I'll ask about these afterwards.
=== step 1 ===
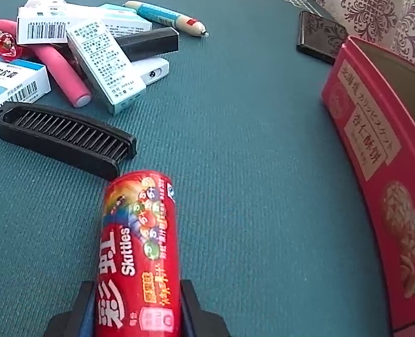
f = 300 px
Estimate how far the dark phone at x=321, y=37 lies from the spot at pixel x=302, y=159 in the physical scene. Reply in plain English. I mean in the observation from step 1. roughly 24.8 cm
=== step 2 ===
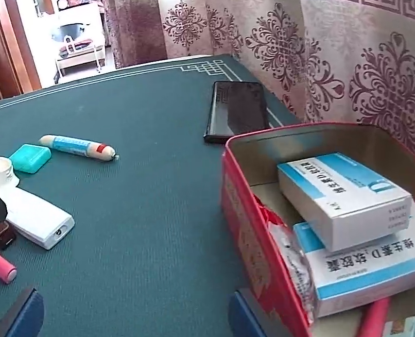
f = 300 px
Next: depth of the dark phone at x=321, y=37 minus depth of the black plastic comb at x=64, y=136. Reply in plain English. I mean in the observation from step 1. by 19.3 cm
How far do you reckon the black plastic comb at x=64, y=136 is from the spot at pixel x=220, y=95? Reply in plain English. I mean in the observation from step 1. roughly 12.2 cm
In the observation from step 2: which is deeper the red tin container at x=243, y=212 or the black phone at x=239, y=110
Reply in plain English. The black phone, it's more distant.
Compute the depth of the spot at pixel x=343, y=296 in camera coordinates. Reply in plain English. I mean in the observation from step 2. Estimated at 15.6 cm.
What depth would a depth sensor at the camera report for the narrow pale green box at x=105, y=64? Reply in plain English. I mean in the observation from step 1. Roughly 17.5 cm.
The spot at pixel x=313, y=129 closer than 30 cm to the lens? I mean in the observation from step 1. Yep
